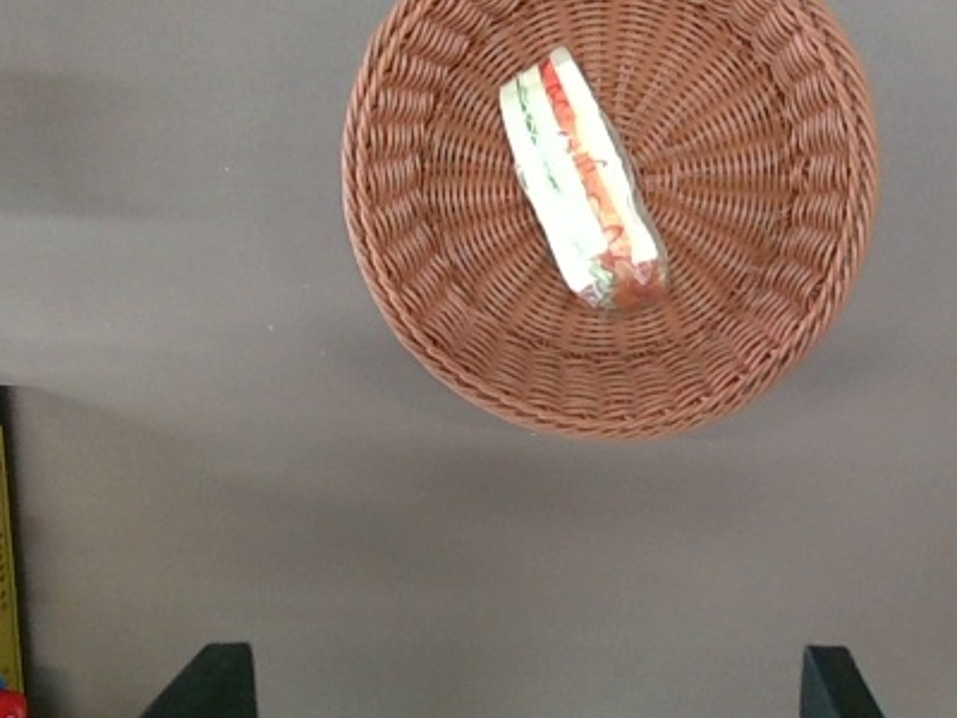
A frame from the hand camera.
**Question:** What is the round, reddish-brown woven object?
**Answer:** A wicker basket

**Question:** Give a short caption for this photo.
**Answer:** Wrapped sandwich in a round wicker basket

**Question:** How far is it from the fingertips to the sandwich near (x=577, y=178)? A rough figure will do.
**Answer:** ~0.34 metres.

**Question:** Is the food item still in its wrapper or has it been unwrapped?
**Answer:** It looks like it is still in its clear wrapper.

